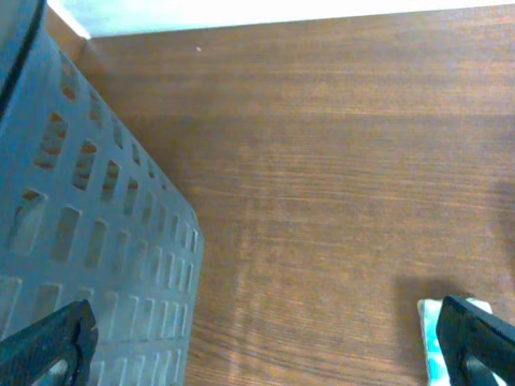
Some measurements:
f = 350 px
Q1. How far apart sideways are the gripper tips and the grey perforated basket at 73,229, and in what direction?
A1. left: 9.3 centimetres

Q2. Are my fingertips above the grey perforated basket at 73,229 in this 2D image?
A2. no

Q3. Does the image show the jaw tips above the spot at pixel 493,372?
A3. yes

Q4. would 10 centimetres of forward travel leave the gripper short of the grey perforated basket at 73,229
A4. no

